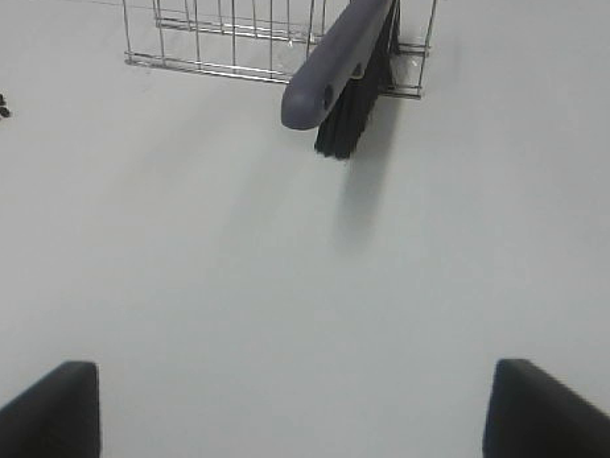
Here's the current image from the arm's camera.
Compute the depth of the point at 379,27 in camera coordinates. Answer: The scene depth at the point at 379,27 is 563 mm.
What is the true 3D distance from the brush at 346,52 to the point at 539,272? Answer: In the real scene, the brush at 346,52 and the point at 539,272 are separated by 213 mm, point to point.
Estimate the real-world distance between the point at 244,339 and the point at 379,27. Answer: The distance of the point at 244,339 from the point at 379,27 is about 294 mm.
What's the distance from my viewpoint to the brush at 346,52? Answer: The z-distance from the camera to the brush at 346,52 is 458 mm.
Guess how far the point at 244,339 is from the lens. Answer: The distance between the lens and the point at 244,339 is 435 mm.
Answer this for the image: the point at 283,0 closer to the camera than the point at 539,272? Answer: No
